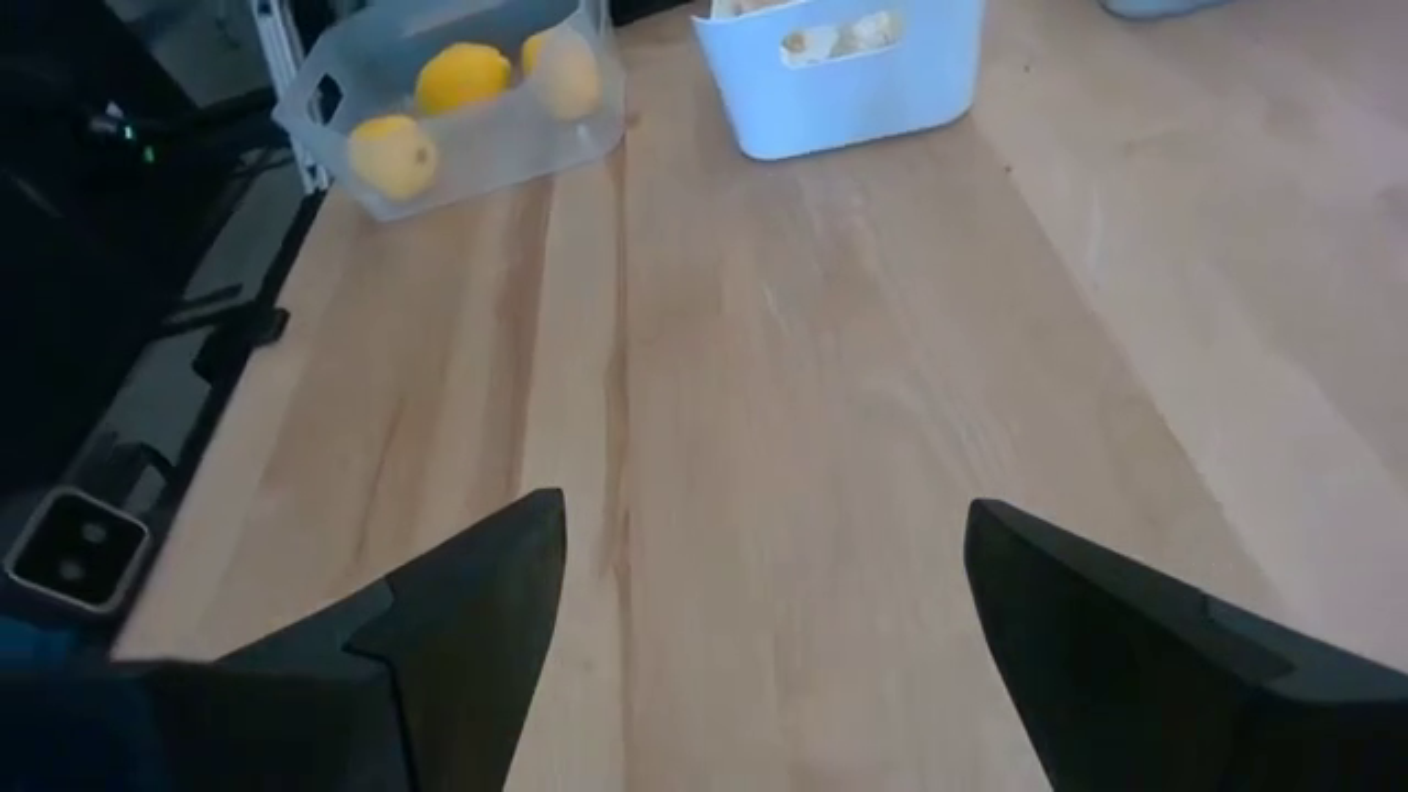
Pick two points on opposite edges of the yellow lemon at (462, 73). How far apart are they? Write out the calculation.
Actual size ≈ 5.9 cm
Opposite edges: (416, 88), (506, 60)
Size in the image = sqrt((506 - 416)^2 + (88 - 60)^2) = 94 px
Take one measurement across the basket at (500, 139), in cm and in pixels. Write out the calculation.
Actual size ≈ 19.7 cm
Opposite edges: (296, 139), (610, 44)
Size in the image = sqrt((610 - 296)^2 + (139 - 44)^2) = 328 px
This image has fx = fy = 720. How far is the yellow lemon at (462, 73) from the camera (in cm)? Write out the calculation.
Depth = focal length * actual size / size in the image = 720 * 5.9 / 94 = 45.2 cm
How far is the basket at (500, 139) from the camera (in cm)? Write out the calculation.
Depth = focal length * actual size / size in the image = 720 * 19.7 / 328 = 43.2 cm
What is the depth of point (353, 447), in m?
0.337
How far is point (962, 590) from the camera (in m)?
0.218
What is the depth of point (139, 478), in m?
0.342
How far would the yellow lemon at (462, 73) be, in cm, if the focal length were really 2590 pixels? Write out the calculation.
Depth = focal length * actual size / size in the image = 2590 * 5.9 / 94 = 162.6 cm
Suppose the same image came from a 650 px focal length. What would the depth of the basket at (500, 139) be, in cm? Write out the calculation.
Depth = focal length * actual size / size in the image = 650 * 19.7 / 328 = 39.0 cm
